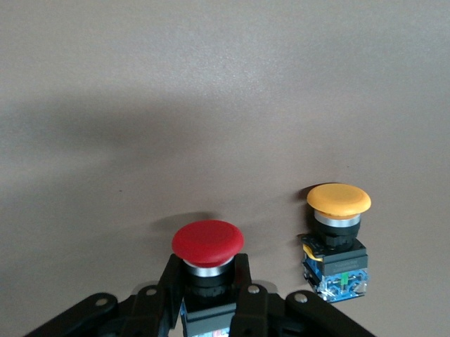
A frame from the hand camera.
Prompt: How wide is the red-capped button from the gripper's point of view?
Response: The physical width of the red-capped button comes out to 38 millimeters.

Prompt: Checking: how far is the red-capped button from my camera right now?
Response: The red-capped button appears at a camera distance of 141 millimeters.

